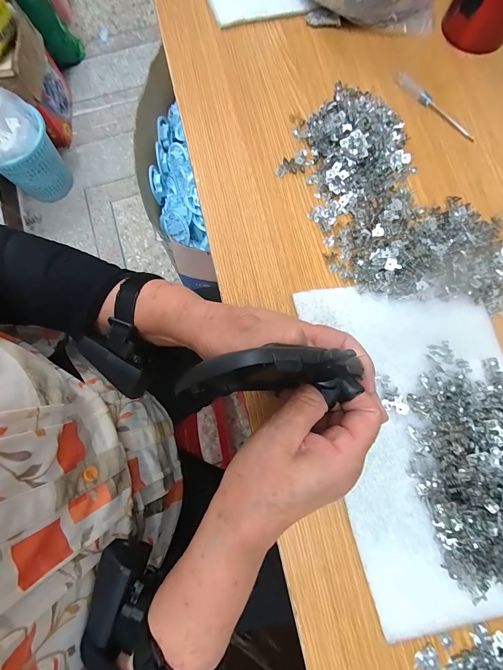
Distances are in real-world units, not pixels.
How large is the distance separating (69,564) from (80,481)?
0.06 meters

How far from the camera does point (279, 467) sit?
179mm

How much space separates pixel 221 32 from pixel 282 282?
0.37 m

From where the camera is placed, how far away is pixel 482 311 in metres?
0.30

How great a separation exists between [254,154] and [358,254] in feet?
0.56

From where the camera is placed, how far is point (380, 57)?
1.285ft

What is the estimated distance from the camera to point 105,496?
261 mm

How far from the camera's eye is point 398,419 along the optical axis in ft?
0.92

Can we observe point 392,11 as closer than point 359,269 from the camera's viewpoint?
No

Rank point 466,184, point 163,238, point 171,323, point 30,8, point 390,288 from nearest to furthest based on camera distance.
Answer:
point 171,323
point 390,288
point 466,184
point 163,238
point 30,8

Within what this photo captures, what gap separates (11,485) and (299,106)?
0.47m

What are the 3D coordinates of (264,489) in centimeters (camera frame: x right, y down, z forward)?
(0.8, 9.1, 17.6)

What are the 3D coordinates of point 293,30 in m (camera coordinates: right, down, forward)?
(0.056, -0.406, 0.398)

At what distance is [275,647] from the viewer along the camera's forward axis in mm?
566

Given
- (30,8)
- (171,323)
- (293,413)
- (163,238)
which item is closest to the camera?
(293,413)

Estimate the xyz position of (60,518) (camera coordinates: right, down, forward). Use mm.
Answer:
(-141, 135, 220)

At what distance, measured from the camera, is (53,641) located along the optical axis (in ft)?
0.62

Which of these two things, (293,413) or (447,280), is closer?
(293,413)

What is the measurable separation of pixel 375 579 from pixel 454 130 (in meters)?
0.49

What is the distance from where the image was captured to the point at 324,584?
262mm

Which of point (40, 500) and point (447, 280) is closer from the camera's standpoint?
point (40, 500)

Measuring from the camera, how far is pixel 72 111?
4.861 ft

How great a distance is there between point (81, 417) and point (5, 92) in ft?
4.41
